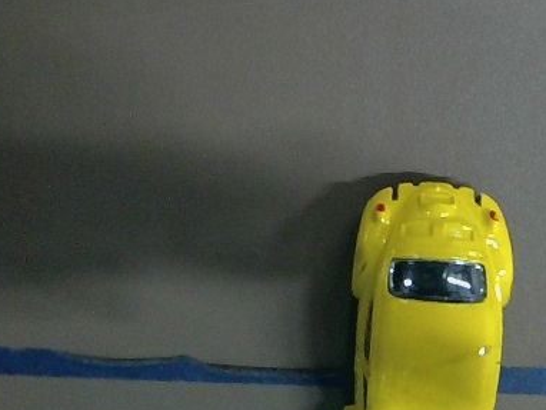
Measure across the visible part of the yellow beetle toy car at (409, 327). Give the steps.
Physical span ≈ 4.1 cm
Edges: (356, 324), (501, 334)
Apparent span = sqrt((501 - 356)^2 + (334 - 324)^2) = 145 px
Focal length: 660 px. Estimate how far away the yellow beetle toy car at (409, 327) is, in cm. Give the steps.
Depth = focal length * physical span / apparent span = 660 * 4.1 / 145 = 18.7 cm
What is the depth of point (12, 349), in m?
0.219
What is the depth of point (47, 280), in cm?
21.5
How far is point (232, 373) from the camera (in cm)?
21.9
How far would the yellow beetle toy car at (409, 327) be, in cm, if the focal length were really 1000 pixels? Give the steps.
Depth = focal length * physical span / apparent span = 1000 * 4.1 / 145 = 28.3 cm
